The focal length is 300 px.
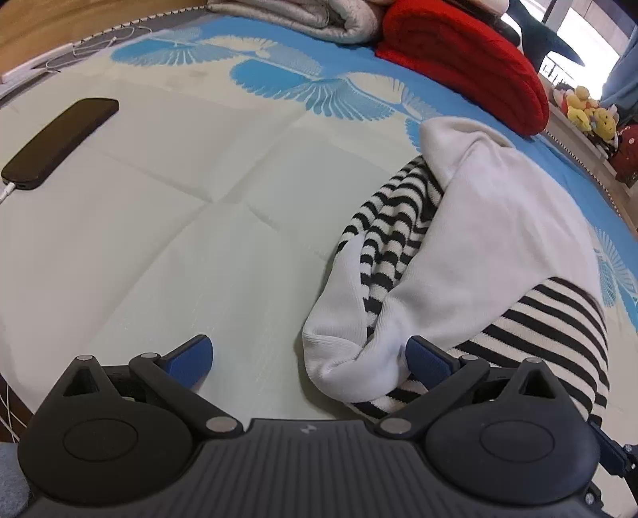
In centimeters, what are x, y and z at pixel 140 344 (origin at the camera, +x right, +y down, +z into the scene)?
(-10.3, 4.8, 15.5)

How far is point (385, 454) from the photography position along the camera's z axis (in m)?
0.050

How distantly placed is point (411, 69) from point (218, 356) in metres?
0.875

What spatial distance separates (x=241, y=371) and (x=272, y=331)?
0.108ft

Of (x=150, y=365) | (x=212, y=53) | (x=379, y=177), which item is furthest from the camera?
(x=212, y=53)

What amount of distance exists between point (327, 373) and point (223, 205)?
0.512ft

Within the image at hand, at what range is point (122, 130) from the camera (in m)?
0.257

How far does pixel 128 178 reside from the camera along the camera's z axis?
0.223 metres

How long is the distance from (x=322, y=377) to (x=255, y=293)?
76 mm

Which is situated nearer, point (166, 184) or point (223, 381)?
point (223, 381)

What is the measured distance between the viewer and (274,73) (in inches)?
16.32

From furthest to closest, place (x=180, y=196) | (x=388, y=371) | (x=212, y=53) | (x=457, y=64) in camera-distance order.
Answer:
(x=457, y=64), (x=212, y=53), (x=180, y=196), (x=388, y=371)

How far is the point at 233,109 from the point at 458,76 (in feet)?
2.326

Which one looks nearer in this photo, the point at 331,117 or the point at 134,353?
the point at 134,353

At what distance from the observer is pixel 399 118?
42.2cm

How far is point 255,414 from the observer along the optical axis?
0.150m

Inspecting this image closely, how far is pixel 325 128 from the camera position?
0.336m

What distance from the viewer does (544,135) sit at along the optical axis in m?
0.865

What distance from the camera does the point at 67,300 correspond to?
15.2 centimetres

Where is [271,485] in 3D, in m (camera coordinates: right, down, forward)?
(-0.007, 0.040, 0.042)

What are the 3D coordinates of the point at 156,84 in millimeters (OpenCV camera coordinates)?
(-224, -261, 329)

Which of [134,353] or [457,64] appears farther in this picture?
[457,64]

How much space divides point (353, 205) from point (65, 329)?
0.253 meters
